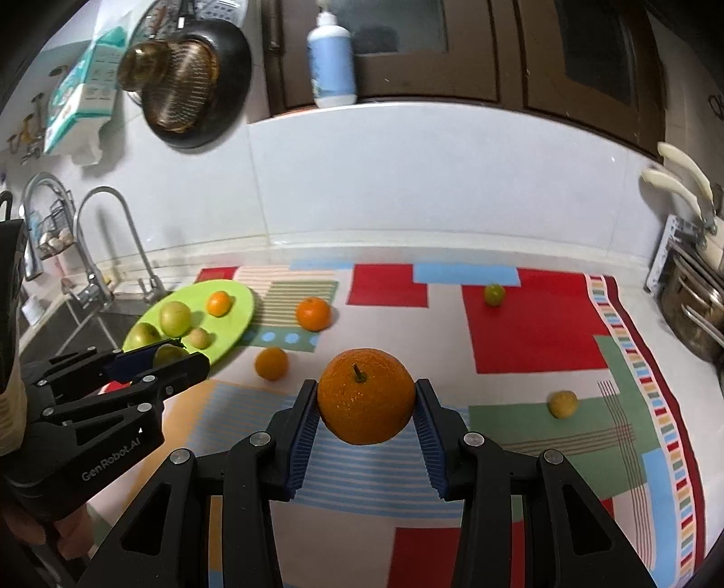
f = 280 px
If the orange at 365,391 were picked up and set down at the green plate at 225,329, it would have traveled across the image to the left.
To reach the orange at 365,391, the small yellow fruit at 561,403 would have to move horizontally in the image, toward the left.
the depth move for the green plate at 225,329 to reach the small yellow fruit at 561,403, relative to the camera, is closer
